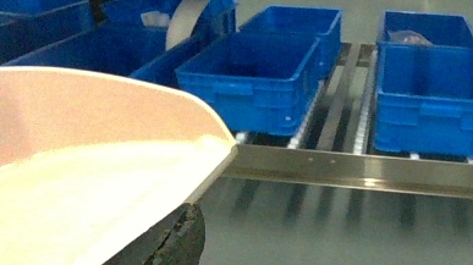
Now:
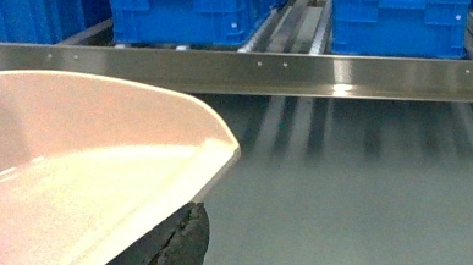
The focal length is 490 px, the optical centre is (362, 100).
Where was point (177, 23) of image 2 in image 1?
[239, 114]
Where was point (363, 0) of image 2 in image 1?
[405, 108]
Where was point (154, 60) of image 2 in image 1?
hidden
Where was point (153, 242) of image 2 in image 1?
on the gripper
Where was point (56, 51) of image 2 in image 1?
hidden
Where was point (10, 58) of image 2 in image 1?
hidden
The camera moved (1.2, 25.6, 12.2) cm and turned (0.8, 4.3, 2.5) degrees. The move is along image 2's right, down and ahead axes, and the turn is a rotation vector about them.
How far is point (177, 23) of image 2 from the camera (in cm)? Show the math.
Same point in image 1: (239, 114)
Lens distortion: small
Corrected for the turn = (239, 114) rotated by (-0.8, -4.3, -2.5) degrees = (200, 128)
Shift in y = 128 − 23 = 105 px
Pixels from centre = 128 − 100 = 28 px
Depth = (focal length × move down − pixels from centre × move ahead) / shift = (490 × 25.6 − 28 × 12.2) / 105 = (12544 − 341.6) / 105 = 12202.4 / 105 = 116.2 cm
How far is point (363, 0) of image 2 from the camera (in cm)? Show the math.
Same point in image 1: (405, 108)
Lens distortion: small
Corrected for the turn = (405, 108) rotated by (-0.8, -4.3, -2.5) degrees = (369, 114)
Shift in y = 114 − 0 = 114 px
Pixels from centre = 114 − 100 = 14 px
Depth = (focal length × move down − pixels from centre × move ahead) / shift = (490 × 25.6 − 14 × 12.2) / 114 = (12544 − 170.8) / 114 = 12373.2 / 114 = 108.5 cm
